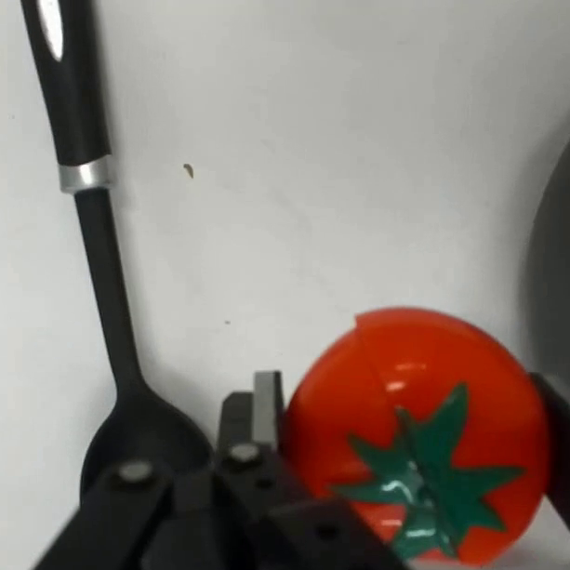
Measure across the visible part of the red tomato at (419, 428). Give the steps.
Physical size ≈ 5.5 cm
Opposite edges: (319, 357), (536, 510)
Size in pixels = √((536 - 319)² + (510 - 357)²) = 266 px
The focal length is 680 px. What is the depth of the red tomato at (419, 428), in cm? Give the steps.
Depth = focal length · physical size / size in pixels = 680 · 5.5 / 266 = 14.1 cm
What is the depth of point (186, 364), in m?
0.342
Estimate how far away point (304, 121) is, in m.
0.310
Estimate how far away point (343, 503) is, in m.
0.103
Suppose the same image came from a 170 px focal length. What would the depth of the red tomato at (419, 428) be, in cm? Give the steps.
Depth = focal length · physical size / size in pixels = 170 · 5.5 / 266 = 3.5 cm
